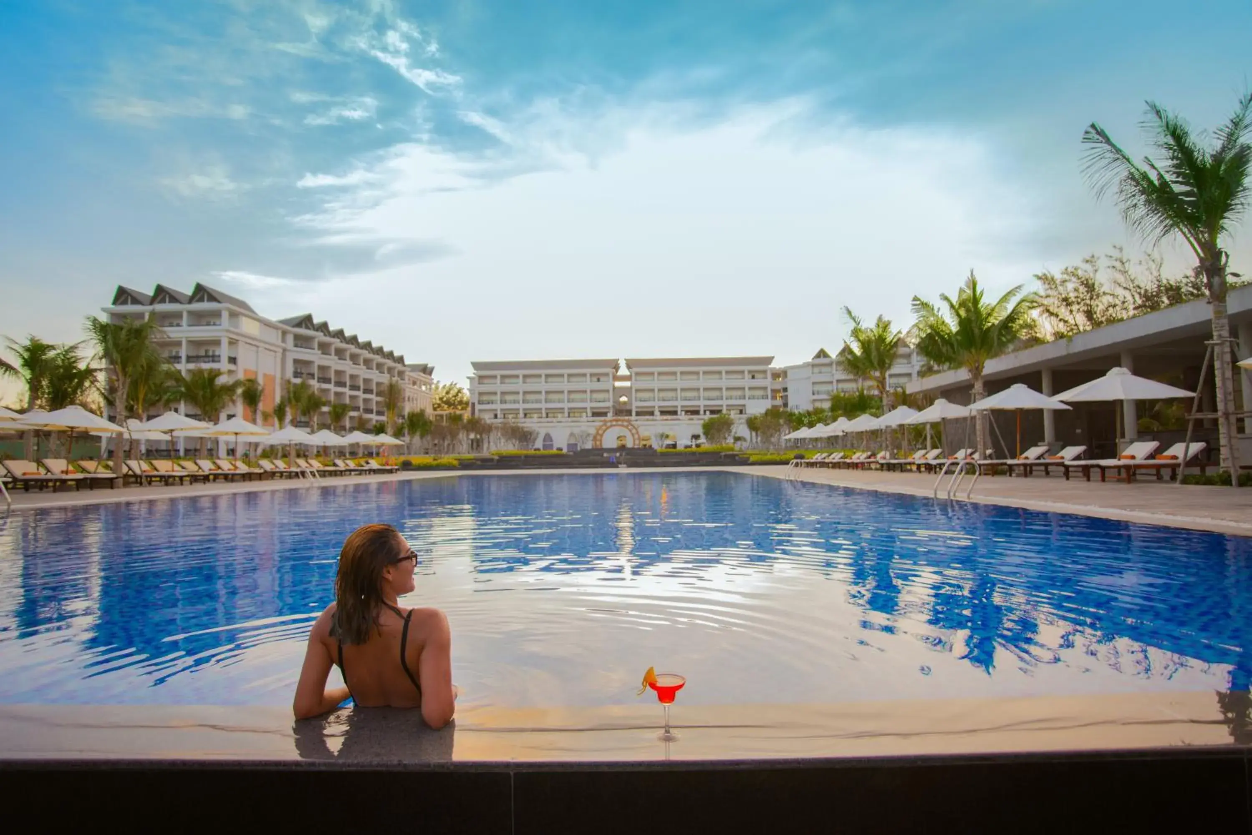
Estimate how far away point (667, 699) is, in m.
2.467
